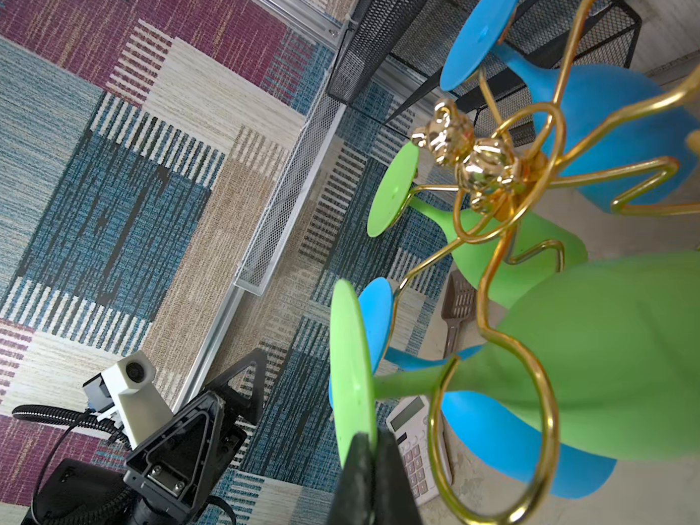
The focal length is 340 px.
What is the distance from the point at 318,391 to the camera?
75.0cm

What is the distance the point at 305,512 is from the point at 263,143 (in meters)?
0.741

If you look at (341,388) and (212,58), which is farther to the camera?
(212,58)

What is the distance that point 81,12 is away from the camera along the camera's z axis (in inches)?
23.75

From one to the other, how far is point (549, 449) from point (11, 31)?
34.12 inches

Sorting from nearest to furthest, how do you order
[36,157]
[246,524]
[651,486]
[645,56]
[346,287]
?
1. [346,287]
2. [651,486]
3. [645,56]
4. [36,157]
5. [246,524]

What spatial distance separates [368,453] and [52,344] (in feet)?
2.457

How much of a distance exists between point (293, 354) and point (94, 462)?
1.262ft

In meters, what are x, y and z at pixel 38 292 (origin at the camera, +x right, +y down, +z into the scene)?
(-0.523, 0.048, 0.611)

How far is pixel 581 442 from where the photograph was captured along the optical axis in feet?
0.405

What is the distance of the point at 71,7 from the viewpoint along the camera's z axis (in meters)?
0.599

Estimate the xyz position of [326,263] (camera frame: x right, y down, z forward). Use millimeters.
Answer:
(-47, 3, 736)

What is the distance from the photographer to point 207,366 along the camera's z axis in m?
0.676

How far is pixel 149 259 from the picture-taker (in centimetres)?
65.1

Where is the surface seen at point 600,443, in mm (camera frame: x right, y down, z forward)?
(93, 63, 120)

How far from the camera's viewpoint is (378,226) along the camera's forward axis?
0.856ft

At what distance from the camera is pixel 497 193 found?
0.492 feet

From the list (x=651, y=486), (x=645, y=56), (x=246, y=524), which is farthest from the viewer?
(x=246, y=524)

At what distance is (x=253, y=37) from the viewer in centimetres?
67.3

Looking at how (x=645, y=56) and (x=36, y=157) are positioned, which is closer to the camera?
(x=645, y=56)

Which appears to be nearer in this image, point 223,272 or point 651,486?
point 651,486

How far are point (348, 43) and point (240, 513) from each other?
35.10 inches

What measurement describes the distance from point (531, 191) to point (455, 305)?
21.05 inches
